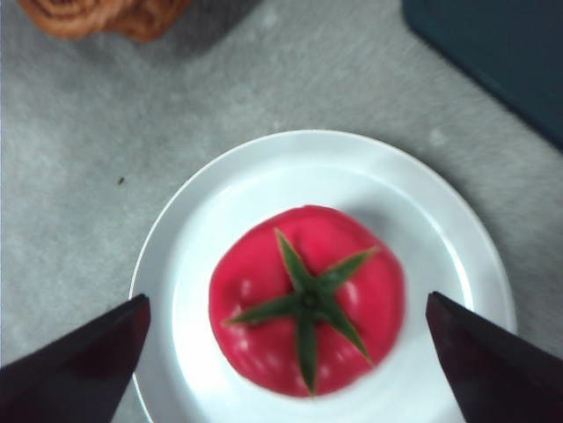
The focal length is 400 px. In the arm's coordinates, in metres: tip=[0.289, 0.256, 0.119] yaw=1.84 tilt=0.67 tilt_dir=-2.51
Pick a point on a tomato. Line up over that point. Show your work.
Tomato: pixel (251, 278)
Where the gripper would land: (306, 306)
Error right in the picture: about -0.022 m
Error up in the picture: about 0.011 m
Picture right, in the arm's axes = (cos(yaw), sin(yaw)) = (cos(1.84), sin(1.84)) = (-0.266, 0.964)
Picture up, in the arm's axes = (-sin(yaw), cos(yaw)) = (-0.964, -0.266)
Move = error right * picture right + error up * picture up = -0.022 * (-0.266, 0.964) + 0.011 * (-0.964, -0.266) = (-0.005, -0.024) m
New position = tip + move = (0.289, 0.256) + (-0.005, -0.024) = (0.284, 0.232) m
Distance to move = sqrt((-0.005)^2 + (-0.024)^2) = 0.025 m
Lined up already (within 0.02 m)? 0.025 >= 0.02, so no
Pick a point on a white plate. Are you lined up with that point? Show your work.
White plate: pixel (353, 174)
Where the gripper would land: (306, 306)
Error right in the picture: about 0.013 m
Error up in the picture: about 0.069 m
Picture right, in the arm's axes = (cos(yaw), sin(yaw)) = (cos(1.84), sin(1.84)) = (-0.266, 0.964)
Picture up, in the arm's axes = (-sin(yaw), cos(yaw)) = (-0.964, -0.266)
Move = error right * picture right + error up * picture up = 0.013 * (-0.266, 0.964) + 0.069 * (-0.964, -0.266) = (-0.070, -0.006) m
New position = tip + move = (0.289, 0.256) + (-0.070, -0.006) = (0.219, 0.250) m
Distance to move = sqrt((-0.070)^2 + (-0.006)^2) = 0.070 m
Lined up (within 0.02 m)? 0.070 >= 0.02, so no
